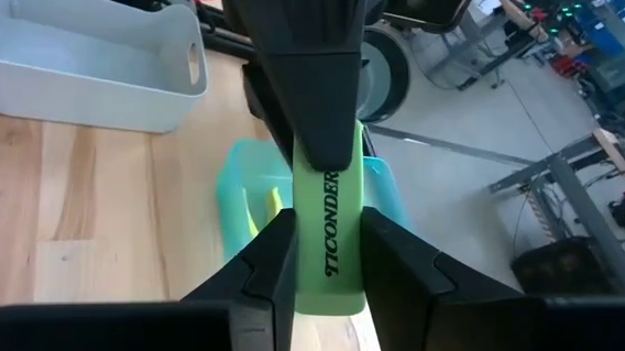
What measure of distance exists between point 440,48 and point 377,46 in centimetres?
338.1

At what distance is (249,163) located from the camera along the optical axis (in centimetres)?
42.7

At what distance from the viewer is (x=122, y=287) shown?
1.020 ft

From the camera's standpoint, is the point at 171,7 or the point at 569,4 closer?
the point at 171,7

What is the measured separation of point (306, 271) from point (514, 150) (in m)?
4.19

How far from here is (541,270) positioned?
2401mm

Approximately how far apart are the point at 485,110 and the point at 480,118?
0.27 meters

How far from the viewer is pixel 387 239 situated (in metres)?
0.09

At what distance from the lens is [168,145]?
40.5 centimetres

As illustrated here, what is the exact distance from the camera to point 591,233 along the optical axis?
2.38 meters

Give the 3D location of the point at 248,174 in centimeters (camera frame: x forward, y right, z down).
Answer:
(44.7, -8.1, -0.2)

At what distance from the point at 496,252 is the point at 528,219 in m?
0.81

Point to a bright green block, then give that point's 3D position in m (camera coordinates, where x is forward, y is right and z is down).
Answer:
(328, 236), at (0.101, 0.004, 0.017)

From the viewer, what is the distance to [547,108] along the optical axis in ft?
15.39

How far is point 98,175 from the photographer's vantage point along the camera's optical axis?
34.2cm

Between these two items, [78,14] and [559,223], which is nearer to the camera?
[78,14]

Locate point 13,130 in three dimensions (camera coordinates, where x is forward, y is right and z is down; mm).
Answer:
(314, -273, -41)
